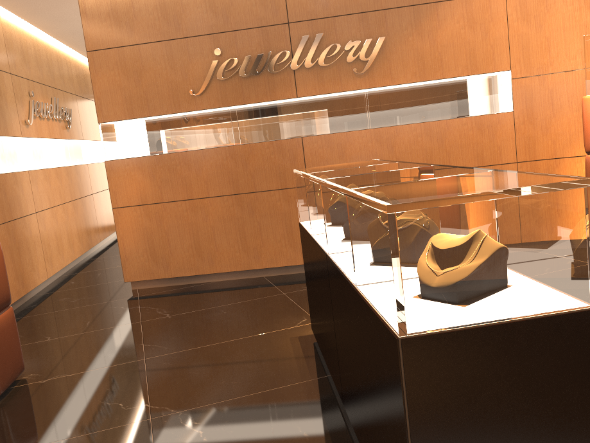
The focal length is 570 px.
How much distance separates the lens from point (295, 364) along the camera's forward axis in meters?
3.68

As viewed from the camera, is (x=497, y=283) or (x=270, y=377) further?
(x=270, y=377)

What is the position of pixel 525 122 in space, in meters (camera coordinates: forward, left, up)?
(5.71, -2.31, 0.99)

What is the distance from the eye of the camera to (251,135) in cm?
595

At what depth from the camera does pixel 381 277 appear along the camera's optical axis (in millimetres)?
1712

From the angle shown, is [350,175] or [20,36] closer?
[350,175]

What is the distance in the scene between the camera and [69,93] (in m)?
9.06

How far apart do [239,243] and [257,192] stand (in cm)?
58

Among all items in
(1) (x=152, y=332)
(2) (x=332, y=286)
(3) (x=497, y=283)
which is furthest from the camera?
(1) (x=152, y=332)

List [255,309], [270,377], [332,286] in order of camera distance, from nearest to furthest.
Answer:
[332,286] < [270,377] < [255,309]

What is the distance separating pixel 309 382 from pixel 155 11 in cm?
424

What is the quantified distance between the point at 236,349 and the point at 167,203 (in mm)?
2512

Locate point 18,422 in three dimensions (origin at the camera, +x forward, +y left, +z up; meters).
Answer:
(3.33, 1.61, -1.17)

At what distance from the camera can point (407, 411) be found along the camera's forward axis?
1622 millimetres

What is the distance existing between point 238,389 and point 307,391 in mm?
431

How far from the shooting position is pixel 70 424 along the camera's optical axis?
10.6 ft

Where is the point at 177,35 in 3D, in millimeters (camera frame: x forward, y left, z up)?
(5859, 1211, 1913)

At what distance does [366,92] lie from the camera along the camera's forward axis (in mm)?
5796

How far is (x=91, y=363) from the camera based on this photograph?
4166mm

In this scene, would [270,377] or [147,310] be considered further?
[147,310]

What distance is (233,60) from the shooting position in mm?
5849

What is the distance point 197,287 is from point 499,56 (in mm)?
3887

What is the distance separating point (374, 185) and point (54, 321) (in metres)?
4.35
